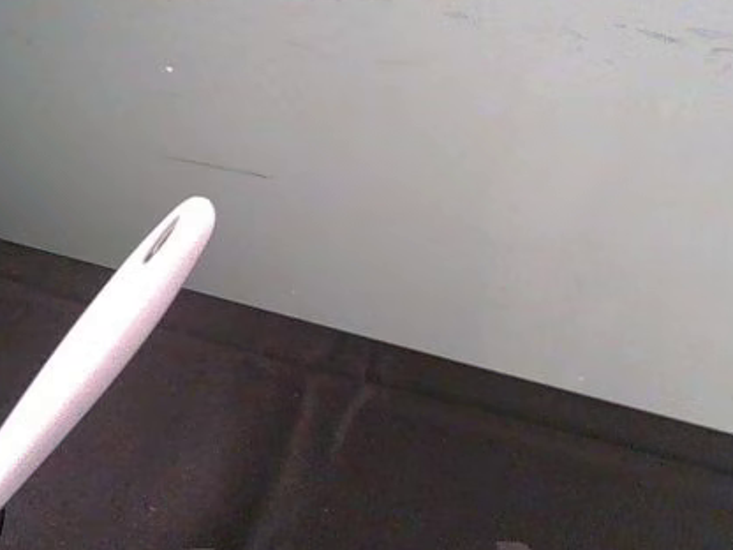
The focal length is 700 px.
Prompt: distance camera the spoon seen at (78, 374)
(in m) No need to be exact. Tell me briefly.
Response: The camera is separated from the spoon seen at (78, 374) by 0.13m.

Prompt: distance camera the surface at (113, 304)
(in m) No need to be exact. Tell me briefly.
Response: The camera is separated from the surface at (113, 304) by 0.13m.

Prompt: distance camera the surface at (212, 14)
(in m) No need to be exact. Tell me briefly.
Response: The camera is separated from the surface at (212, 14) by 0.64m.

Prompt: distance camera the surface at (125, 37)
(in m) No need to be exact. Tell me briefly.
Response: The camera is separated from the surface at (125, 37) by 0.67m.

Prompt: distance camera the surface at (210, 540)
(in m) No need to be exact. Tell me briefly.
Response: The camera is separated from the surface at (210, 540) by 0.27m.

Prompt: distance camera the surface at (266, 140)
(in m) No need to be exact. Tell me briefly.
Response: The camera is separated from the surface at (266, 140) by 0.68m.

